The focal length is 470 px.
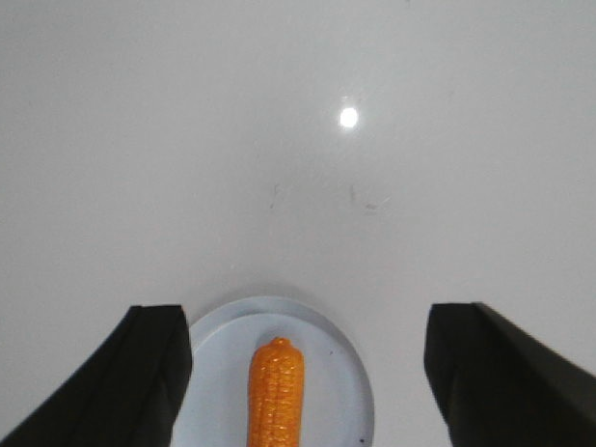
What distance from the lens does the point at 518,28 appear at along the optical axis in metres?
0.46

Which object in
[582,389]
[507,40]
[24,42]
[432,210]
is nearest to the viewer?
[582,389]

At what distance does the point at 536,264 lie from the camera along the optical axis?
16.16 inches

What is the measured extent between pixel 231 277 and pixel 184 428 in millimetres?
128

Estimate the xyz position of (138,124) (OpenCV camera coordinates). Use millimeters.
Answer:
(-158, -98, 469)

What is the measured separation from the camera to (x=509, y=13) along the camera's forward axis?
46.5 cm

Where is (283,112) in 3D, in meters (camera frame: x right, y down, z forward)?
(-0.015, -0.108, 0.461)

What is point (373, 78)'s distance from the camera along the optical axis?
0.46 metres

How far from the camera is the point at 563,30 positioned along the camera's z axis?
0.46 meters

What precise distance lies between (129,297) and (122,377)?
36.5 centimetres

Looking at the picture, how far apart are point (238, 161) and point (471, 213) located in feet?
0.72

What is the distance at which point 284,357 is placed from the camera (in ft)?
1.21

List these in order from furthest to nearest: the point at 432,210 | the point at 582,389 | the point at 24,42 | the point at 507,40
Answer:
1. the point at 24,42
2. the point at 507,40
3. the point at 432,210
4. the point at 582,389

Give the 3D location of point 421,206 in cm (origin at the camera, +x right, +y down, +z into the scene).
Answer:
(11.2, -1.6, 42.9)

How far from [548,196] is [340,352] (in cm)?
22.8

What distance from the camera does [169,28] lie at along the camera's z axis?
0.49m

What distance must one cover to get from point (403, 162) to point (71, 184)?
31.7 cm

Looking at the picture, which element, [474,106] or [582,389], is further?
[474,106]

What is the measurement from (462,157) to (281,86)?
0.19 metres

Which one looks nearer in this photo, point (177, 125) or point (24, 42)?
point (177, 125)

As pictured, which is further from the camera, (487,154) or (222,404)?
(487,154)

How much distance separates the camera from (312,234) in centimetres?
43.0

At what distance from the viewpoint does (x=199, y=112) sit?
46.7 cm
